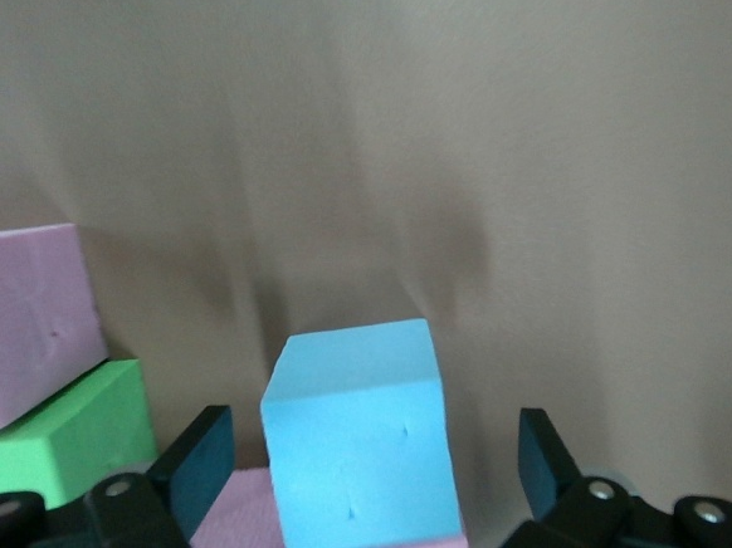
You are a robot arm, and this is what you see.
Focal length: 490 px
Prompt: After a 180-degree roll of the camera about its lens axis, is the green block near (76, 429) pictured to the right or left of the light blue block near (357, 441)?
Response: right

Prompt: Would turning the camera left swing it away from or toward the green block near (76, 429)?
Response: toward

